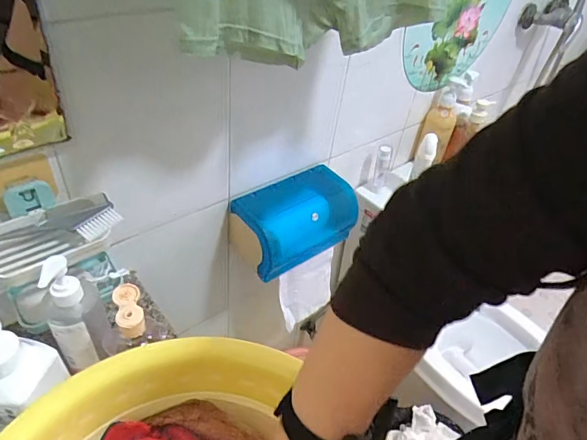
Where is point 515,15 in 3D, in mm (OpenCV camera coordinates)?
(554, -510, 1065)

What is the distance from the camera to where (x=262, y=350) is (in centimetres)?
47.0

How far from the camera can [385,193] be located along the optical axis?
1.046m

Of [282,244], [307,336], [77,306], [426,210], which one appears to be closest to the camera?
[426,210]

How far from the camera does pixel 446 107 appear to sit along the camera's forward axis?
3.410 feet

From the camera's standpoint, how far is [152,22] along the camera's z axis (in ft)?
1.490

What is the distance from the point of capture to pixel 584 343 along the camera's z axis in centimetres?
18.6

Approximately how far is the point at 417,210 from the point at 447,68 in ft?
2.760

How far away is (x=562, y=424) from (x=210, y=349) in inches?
13.32

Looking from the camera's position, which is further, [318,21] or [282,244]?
[282,244]

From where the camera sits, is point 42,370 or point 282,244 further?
point 282,244

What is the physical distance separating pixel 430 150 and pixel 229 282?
532 mm

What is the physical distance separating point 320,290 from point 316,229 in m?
0.231

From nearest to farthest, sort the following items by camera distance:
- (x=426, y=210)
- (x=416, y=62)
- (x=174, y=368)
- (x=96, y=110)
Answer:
(x=426, y=210)
(x=174, y=368)
(x=96, y=110)
(x=416, y=62)

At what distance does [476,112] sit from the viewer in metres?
1.013

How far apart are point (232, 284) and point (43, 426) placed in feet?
1.950

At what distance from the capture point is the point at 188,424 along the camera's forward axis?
0.461 m

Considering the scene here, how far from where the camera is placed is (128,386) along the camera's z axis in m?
0.432

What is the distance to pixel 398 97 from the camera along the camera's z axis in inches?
38.71

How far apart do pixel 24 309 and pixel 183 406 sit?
24.8 cm

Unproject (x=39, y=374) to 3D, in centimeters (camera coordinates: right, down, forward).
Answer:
(-27.6, 16.8, 46.3)

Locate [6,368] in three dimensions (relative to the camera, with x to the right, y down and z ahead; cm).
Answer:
(-29.7, 15.4, 44.2)

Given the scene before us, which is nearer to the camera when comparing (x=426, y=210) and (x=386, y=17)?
(x=426, y=210)
